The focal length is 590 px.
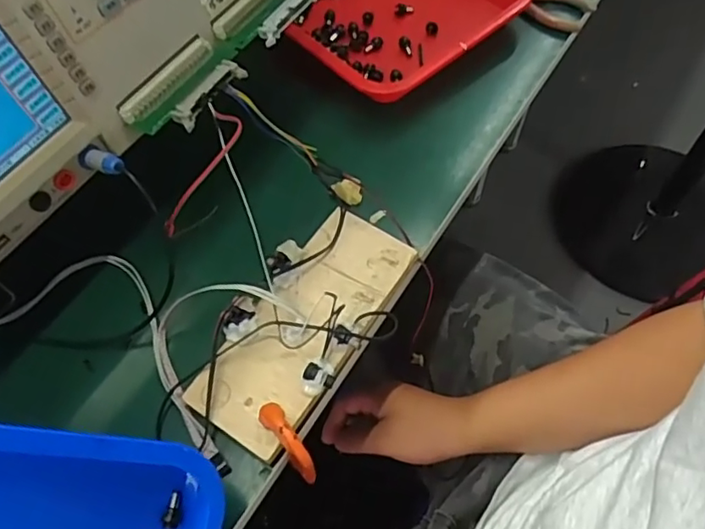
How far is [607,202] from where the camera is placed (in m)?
1.519

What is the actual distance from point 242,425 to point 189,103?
0.758 ft

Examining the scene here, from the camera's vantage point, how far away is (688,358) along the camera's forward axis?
0.442 meters

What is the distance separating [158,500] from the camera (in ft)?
1.225

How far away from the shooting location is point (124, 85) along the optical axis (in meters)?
0.420

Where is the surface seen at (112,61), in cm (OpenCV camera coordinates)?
(-16.7, -14.1, 40.7)

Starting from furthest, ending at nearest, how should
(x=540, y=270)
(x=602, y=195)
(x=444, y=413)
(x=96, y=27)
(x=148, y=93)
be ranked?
(x=602, y=195)
(x=540, y=270)
(x=444, y=413)
(x=148, y=93)
(x=96, y=27)

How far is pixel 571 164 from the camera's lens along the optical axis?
4.864 feet

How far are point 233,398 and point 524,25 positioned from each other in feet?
1.629

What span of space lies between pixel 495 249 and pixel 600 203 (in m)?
0.407

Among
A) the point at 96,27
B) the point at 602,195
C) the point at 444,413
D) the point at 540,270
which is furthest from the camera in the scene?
the point at 602,195

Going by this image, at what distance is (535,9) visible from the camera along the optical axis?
644mm

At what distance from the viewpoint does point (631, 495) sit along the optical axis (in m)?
0.339

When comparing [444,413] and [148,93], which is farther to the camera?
[444,413]

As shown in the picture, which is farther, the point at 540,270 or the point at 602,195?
the point at 602,195

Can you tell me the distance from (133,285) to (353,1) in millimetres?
393

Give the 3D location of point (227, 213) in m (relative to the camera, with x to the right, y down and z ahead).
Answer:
(-0.112, -0.046, 0.524)

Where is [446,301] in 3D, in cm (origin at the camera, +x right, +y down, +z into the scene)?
(10.1, 4.0, 62.9)

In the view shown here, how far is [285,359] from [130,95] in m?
0.224

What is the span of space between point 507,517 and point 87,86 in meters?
0.438

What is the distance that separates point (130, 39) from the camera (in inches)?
16.25

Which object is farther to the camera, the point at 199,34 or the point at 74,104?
the point at 199,34

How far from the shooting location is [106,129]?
1.382 ft
